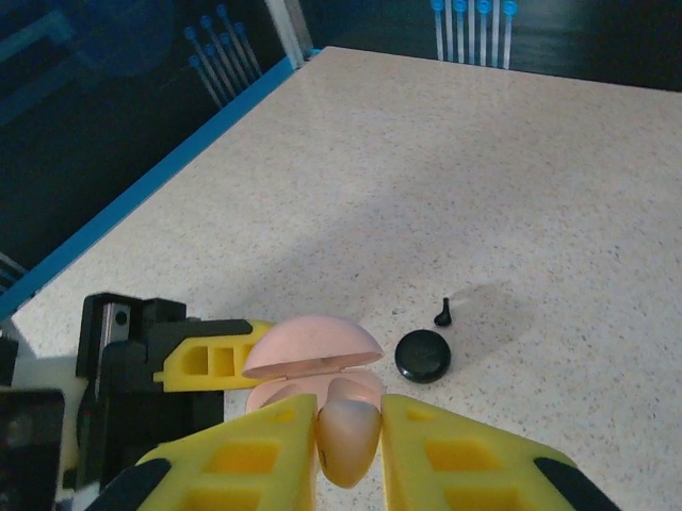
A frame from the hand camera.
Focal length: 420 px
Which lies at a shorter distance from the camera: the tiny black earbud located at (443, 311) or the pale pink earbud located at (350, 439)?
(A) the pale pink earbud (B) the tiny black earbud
A
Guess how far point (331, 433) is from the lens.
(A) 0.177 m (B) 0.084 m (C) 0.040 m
B
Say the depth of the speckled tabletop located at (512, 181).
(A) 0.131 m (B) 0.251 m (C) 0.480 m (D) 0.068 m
C
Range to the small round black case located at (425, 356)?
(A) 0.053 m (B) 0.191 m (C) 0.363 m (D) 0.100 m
C
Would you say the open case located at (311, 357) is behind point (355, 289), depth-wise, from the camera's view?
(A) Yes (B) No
B
